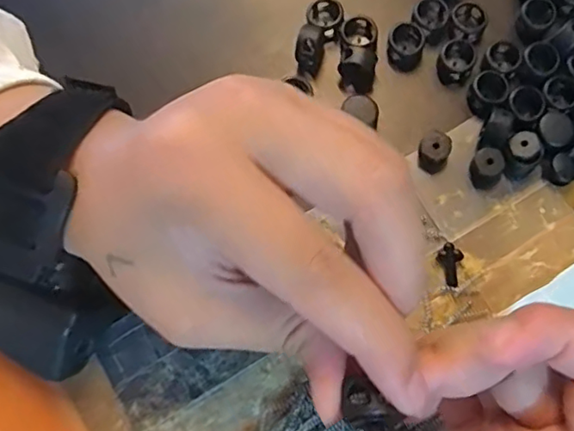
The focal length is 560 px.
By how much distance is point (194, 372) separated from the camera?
0.763ft

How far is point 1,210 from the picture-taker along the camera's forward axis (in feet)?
0.60

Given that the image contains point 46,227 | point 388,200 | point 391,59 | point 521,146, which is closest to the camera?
point 388,200

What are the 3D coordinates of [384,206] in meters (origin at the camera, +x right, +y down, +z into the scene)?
(0.023, -0.002, 0.130)

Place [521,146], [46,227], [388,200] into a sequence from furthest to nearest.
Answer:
[521,146] > [46,227] > [388,200]

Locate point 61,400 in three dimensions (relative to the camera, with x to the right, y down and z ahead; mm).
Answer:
(-85, 71, 232)

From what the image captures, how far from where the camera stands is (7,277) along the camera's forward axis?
0.698 feet

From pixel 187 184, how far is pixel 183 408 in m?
0.13

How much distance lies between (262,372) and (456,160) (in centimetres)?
12.3

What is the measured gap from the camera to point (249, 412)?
22.7 cm

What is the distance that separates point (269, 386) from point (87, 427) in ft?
0.23

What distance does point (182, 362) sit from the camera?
9.23 inches

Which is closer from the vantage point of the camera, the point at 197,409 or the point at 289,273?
the point at 289,273

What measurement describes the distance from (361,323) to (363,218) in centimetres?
2.5

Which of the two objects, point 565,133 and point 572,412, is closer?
point 572,412

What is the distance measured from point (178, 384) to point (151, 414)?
14 millimetres

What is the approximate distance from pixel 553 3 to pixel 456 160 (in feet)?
0.29

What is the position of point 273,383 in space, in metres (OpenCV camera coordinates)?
(-0.005, 0.066, 0.228)

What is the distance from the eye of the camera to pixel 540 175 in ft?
0.77

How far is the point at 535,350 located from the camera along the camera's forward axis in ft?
0.44

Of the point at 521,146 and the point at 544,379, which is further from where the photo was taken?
the point at 521,146

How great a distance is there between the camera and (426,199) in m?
0.24

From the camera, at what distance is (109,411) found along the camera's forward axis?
23.1cm
